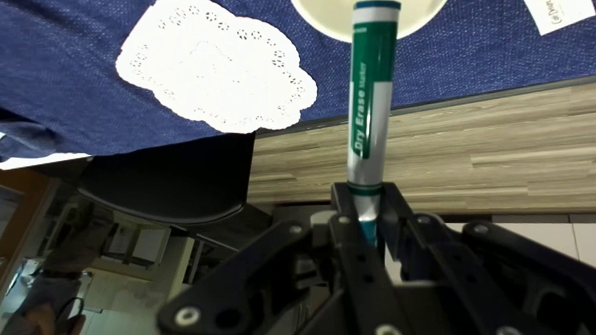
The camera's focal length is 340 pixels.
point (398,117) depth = 164.9 cm
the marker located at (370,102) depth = 13.8 cm
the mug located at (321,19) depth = 23.8 cm
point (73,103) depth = 53.7 cm
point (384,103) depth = 14.0 cm
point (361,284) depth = 8.6 cm
